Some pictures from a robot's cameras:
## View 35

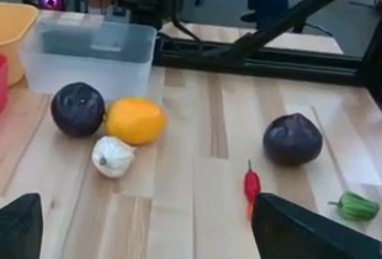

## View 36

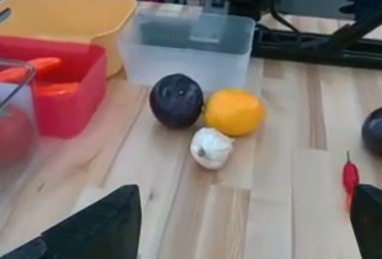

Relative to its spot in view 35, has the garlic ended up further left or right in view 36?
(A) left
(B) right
(B) right
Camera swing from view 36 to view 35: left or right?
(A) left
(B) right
(B) right
